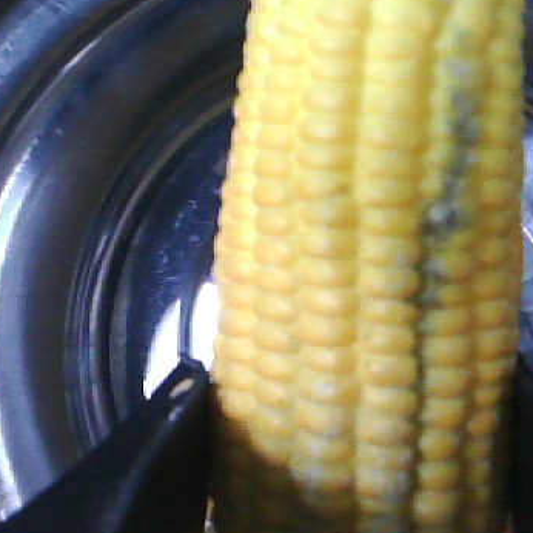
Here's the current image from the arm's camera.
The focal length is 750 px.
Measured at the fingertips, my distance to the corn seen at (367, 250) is 34 mm.
